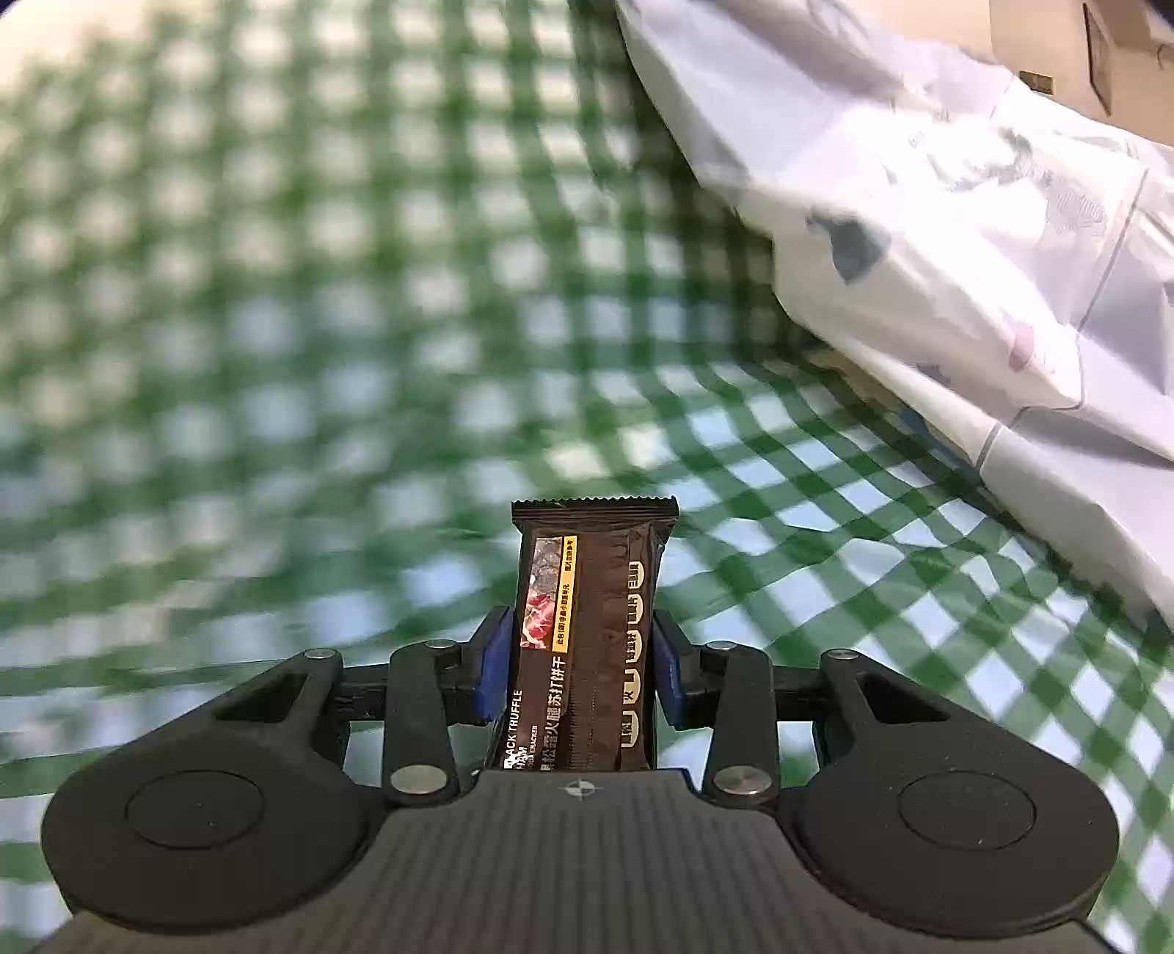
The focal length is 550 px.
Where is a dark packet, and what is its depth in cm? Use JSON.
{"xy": [580, 690], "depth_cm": 10.7}
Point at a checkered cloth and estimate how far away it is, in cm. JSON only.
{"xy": [344, 279], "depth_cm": 32.9}
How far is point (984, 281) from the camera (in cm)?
32.6
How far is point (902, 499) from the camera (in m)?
0.35
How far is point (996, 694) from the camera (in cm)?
21.5
